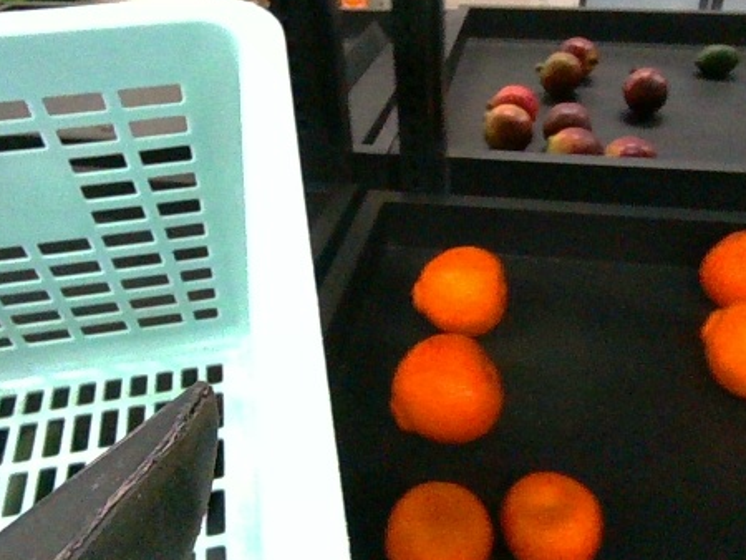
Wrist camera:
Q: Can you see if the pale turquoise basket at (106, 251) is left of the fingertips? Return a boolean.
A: True
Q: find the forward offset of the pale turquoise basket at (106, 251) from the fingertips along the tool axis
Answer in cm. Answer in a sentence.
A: In the pointing direction, the distance still to close between the jaws and the pale turquoise basket at (106, 251) is 20.3 cm.
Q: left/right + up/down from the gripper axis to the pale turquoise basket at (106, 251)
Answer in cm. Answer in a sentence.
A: The sideways and vertical offset from the gripper's axis to the pale turquoise basket at (106, 251) is 16.7 cm to the left and 8.5 cm down.
